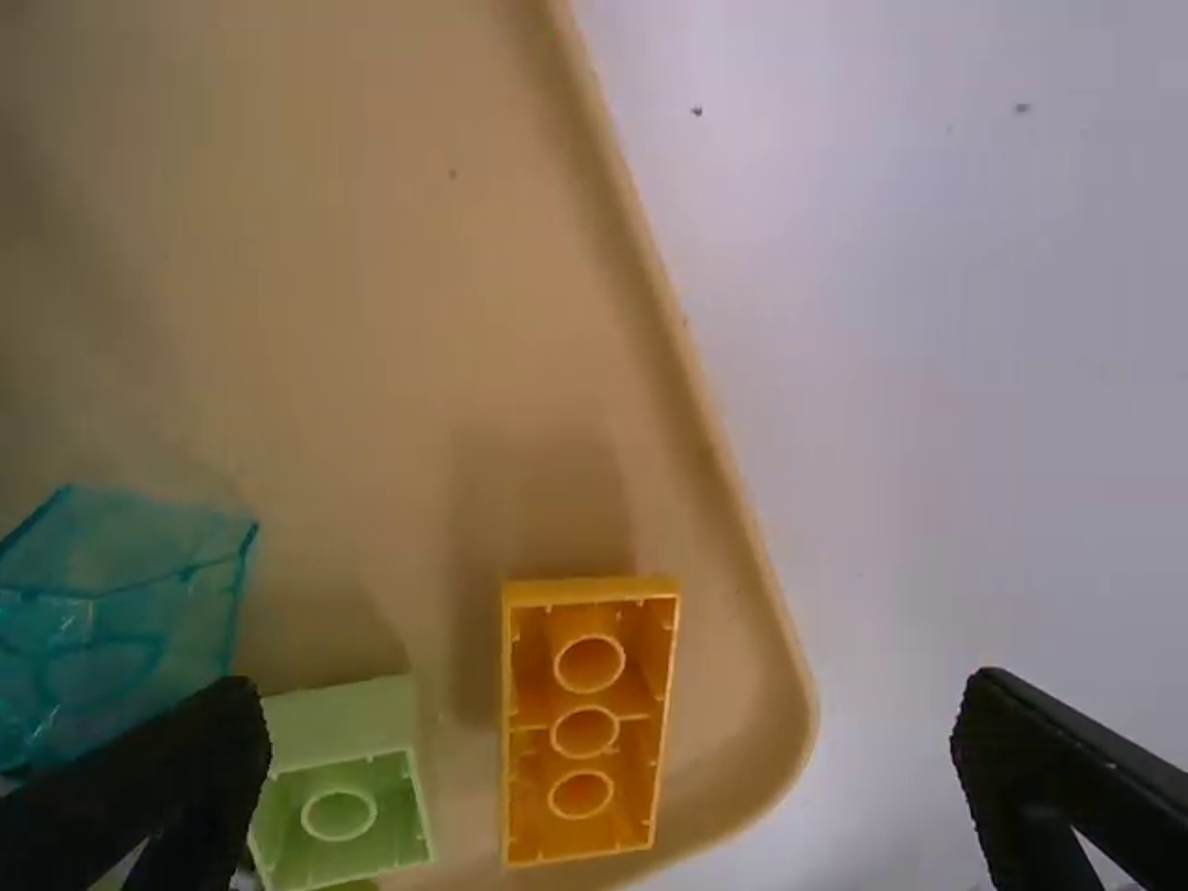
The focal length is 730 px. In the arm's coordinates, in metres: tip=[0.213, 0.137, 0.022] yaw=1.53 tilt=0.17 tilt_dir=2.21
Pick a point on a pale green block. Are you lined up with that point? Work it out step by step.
Pale green block: pixel (338, 838)
Where the gripper would land: (588, 586)
Offset right in the picture ≈ -0.047 m
Offset up in the picture ≈ -0.047 m
Picture right, in the arm's axes = (cos(yaw), sin(yaw)) = (cos(1.53), sin(1.53)) = (0.041, 0.999)
Picture up, in the arm's axes = (-sin(yaw), cos(yaw)) = (-0.999, 0.041)
Move = offset right × picture right + offset up × picture up = -0.047 × (0.041, 0.999) + (-0.047) × (-0.999, 0.041) = (0.045, -0.049) m
Goal = tip + move = (0.213, 0.137) + (0.045, -0.049) = (0.258, 0.088) m
Length of the move = √(0.045² + (-0.049)²) = 0.067 m
Lined up (within 0.02 m)? 0.067 ≥ 0.02, so no
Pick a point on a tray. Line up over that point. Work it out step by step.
Tray: pixel (682, 335)
Where the gripper would land: (588, 586)
Offset right in the picture ≈ 0.020 m
Offset up in the picture ≈ 0.040 m
Picture right, in the arm's axes = (cos(yaw), sin(yaw)) = (cos(1.53), sin(1.53)) = (0.041, 0.999)
Picture up, in the arm's axes = (-sin(yaw), cos(yaw)) = (-0.999, 0.041)
Move = offset right × picture right + offset up × picture up = 0.020 × (0.041, 0.999) + 0.040 × (-0.999, 0.041) = (-0.039, 0.022) m
Goal = tip + move = (0.213, 0.137) + (-0.039, 0.022) = (0.174, 0.159) m
Length of the move = √((-0.039)² + 0.022²) = 0.045 m
Lined up to begin with (within 0.02 m)? 0.045 ≥ 0.02, so no
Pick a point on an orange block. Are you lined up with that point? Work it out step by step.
Orange block: pixel (580, 737)
Where the gripper would land: (588, 586)
Offset right in the picture ≈ -0.002 m
Offset up in the picture ≈ -0.033 m
Picture right, in the arm's axes = (cos(yaw), sin(yaw)) = (cos(1.53), sin(1.53)) = (0.041, 0.999)
Picture up, in the arm's axes = (-sin(yaw), cos(yaw)) = (-0.999, 0.041)
Move = offset right × picture right + offset up × picture up = -0.002 × (0.041, 0.999) + (-0.033) × (-0.999, 0.041) = (0.033, -0.003) m
Goal = tip + move = (0.213, 0.137) + (0.033, -0.003) = (0.246, 0.134) m
Length of the move = √(0.033² + (-0.003)²) = 0.033 m
Lined up (within 0.02 m)? 0.033 ≥ 0.02, so no
